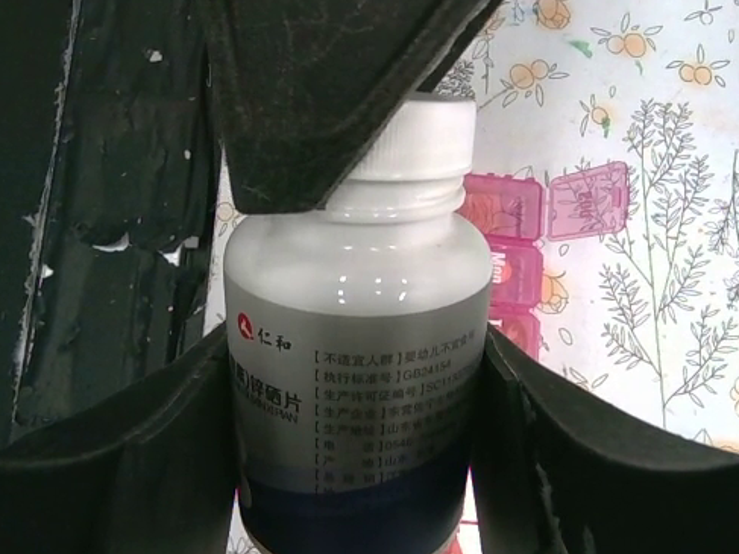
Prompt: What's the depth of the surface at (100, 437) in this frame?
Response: 3.0 in

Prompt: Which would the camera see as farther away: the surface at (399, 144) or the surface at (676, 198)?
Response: the surface at (676, 198)

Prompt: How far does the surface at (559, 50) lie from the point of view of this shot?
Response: 11.3 in

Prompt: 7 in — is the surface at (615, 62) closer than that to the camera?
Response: no

